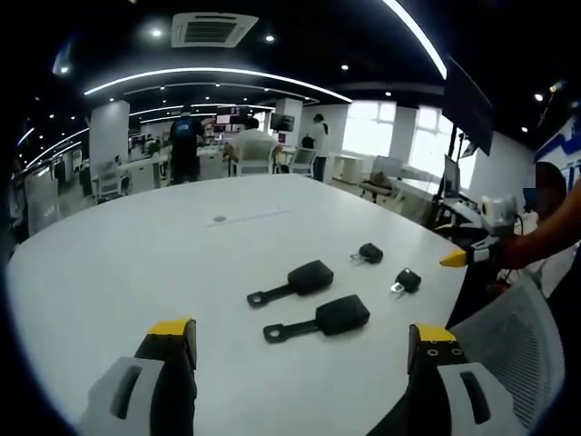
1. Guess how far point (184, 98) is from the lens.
4242 mm
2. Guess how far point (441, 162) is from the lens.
3215 mm
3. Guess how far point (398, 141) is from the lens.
3965 mm
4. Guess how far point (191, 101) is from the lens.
4488 mm
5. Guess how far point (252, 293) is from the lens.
303 mm
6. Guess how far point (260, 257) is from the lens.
405 mm
